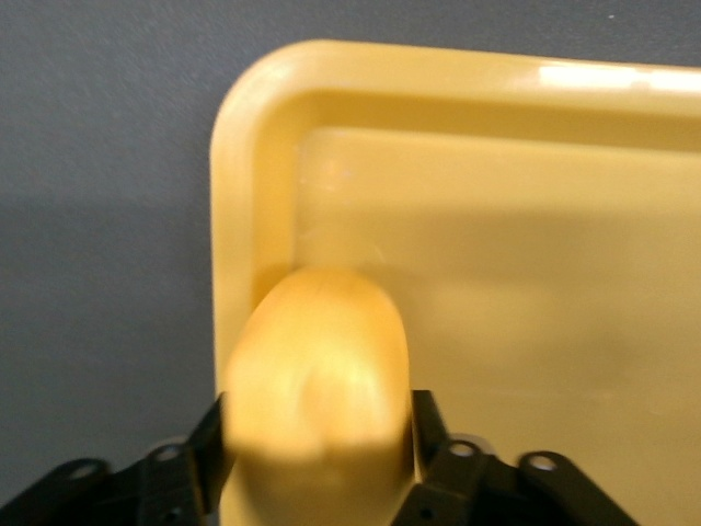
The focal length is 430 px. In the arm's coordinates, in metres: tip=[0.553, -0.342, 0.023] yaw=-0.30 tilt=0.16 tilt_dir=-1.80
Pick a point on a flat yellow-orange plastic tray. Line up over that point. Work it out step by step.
Flat yellow-orange plastic tray: at (515, 99)
Going straight down, the gripper lands at: (330, 387)
Gap right in the picture ≈ 0.065 m
Gap up in the picture ≈ 0.118 m
Picture right, in the arm's axes = (cos(yaw), sin(yaw)) = (cos(-0.30), sin(-0.30)) = (0.955, -0.296)
Picture up, in the arm's axes = (-sin(yaw), cos(yaw)) = (0.296, 0.955)
Move = gap right × picture right + gap up × picture up = 0.065 × (0.955, -0.296) + 0.118 × (0.296, 0.955) = (0.097, 0.093) m
Target = tip + move = (0.553, -0.342) + (0.097, 0.093) = (0.650, -0.249) m
Length of the move = √(0.097² + 0.093²) = 0.134 m
Already lined up (within 0.02 m)? 0.134 ≥ 0.02, so no
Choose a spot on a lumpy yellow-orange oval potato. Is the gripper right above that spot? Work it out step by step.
Lumpy yellow-orange oval potato: at (319, 378)
Going straight down, the gripper lands at: (330, 387)
Gap right in the picture ≈ 0.001 m
Gap up in the picture ≈ 0.042 m
Picture right, in the arm's axes = (cos(yaw), sin(yaw)) = (cos(-0.30), sin(-0.30)) = (0.955, -0.296)
Picture up, in the arm's axes = (-sin(yaw), cos(yaw)) = (0.296, 0.955)
Move = gap right × picture right + gap up × picture up = 0.001 × (0.955, -0.296) + 0.042 × (0.296, 0.955) = (0.013, 0.040) m
Target = tip + move = (0.553, -0.342) + (0.013, 0.040) = (0.566, -0.302) m
Length of the move = √(0.013² + 0.040²) = 0.042 m
Lined up (within 0.02 m)? 0.042 ≥ 0.02, so no
